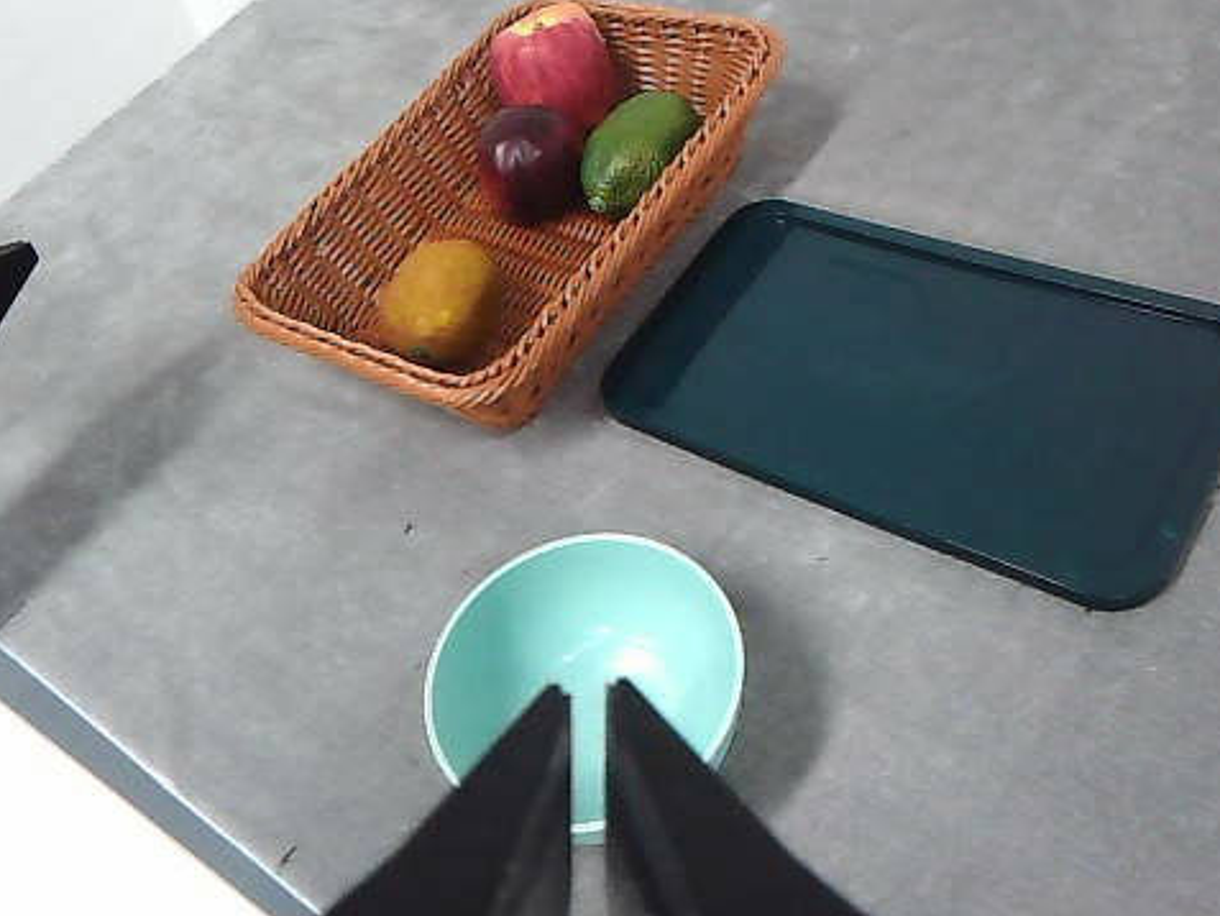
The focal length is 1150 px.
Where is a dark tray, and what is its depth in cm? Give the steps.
Location: (1037, 420)
Endpoints: (683, 274), (1218, 479)
Size in pixels = sqrt((1218 - 683)^2 + (479 - 274)^2) = 573 px
Actual size: about 26.6 cm
Depth = focal length * actual size / size in pixels = 1150 * 26.6 / 573 = 53.4 cm
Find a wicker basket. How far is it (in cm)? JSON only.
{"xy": [303, 295], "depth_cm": 61.7}
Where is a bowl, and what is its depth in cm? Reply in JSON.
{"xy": [589, 612], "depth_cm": 46.9}
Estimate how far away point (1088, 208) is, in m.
0.569
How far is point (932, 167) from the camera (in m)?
0.615
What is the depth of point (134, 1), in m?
1.391
